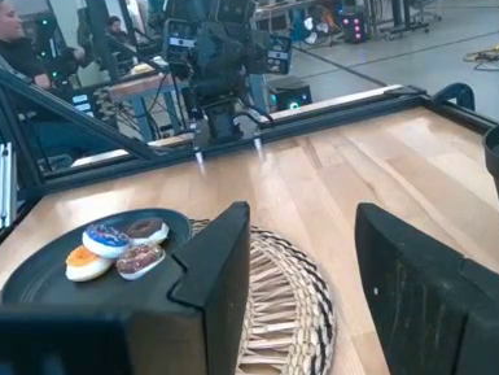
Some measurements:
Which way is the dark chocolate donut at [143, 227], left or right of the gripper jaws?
left
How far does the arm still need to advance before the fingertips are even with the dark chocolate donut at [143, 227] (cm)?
33.1 cm
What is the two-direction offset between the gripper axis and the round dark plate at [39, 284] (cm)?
left 24.2 cm and down 22.2 cm
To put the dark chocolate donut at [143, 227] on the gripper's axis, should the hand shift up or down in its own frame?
down
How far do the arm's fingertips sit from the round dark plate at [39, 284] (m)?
0.425 m
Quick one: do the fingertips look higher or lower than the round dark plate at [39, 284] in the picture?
higher
